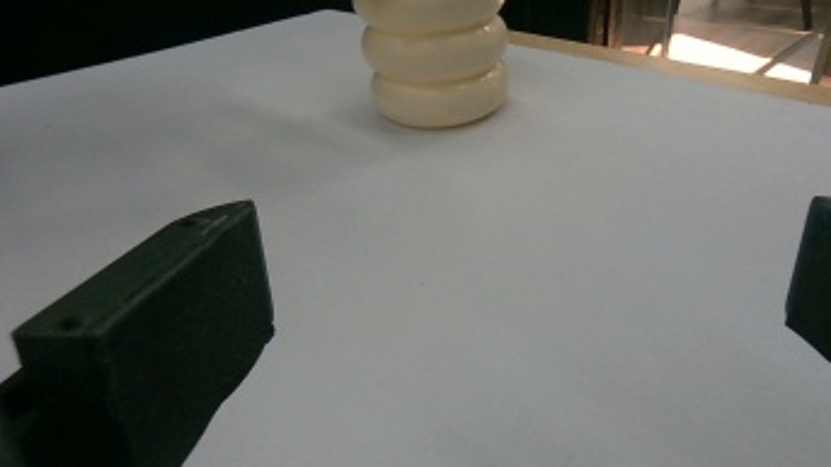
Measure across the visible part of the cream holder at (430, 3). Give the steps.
Physical size ≈ 9.7 cm
Opposite edges: (362, 45), (504, 38)
Size in pixels = √((504 − 362)² + (45 − 38)²) = 142 px
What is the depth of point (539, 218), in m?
0.27
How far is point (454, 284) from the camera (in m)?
0.23
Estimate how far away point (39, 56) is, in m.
0.70
